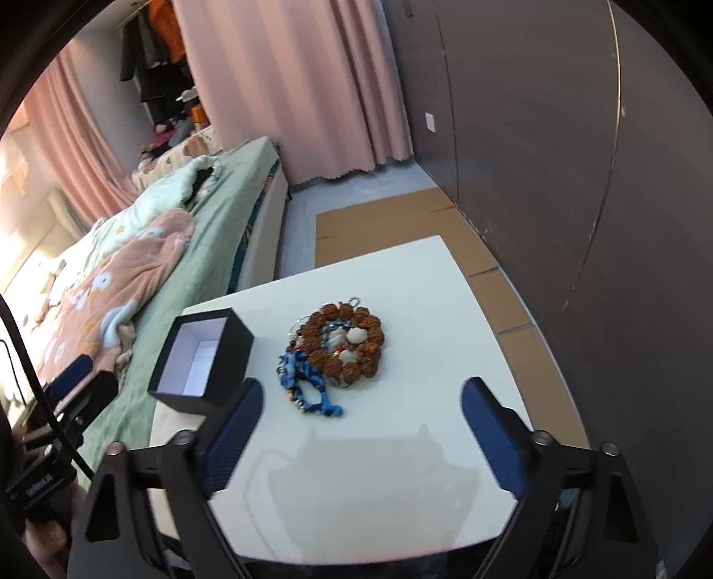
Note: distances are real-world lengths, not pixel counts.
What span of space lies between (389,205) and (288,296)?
106.2 centimetres

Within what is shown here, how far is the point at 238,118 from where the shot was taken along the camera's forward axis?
1.193 m

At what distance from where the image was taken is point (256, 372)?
29.8 cm

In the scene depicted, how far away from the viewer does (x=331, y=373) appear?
250 millimetres

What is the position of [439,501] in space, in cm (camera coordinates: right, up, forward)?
(6.3, -15.6, 17.4)

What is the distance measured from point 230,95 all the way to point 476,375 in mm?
1720

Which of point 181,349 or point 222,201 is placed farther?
point 222,201

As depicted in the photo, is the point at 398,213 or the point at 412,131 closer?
the point at 398,213

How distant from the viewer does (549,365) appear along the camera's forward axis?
0.618 m

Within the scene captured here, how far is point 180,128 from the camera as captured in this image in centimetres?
151.1

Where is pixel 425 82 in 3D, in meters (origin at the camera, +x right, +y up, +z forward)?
(0.287, 1.000, 0.894)

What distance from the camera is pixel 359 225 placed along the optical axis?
4.013ft

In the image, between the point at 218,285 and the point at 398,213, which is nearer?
the point at 218,285

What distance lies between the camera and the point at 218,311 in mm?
296

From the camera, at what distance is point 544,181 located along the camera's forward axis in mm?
490

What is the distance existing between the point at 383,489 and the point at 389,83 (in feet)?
5.383

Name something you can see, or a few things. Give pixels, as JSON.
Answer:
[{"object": "blue knotted bracelet", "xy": [302, 378]}, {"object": "brown bead bracelet", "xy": [343, 340]}]

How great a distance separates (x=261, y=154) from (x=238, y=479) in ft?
4.219
